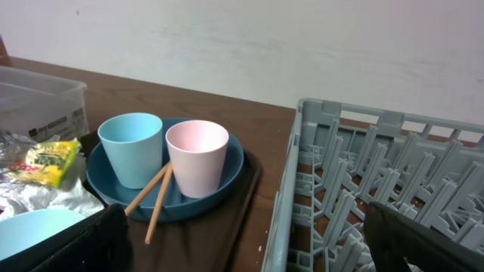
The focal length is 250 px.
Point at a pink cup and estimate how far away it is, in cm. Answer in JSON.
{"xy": [197, 137], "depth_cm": 32.7}
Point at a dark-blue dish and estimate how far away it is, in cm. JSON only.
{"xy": [182, 207], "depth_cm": 26.6}
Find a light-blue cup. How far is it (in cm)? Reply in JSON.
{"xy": [130, 133], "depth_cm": 33.2}
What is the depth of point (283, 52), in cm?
54.9
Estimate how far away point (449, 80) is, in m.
0.478
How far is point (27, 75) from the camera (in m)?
0.426
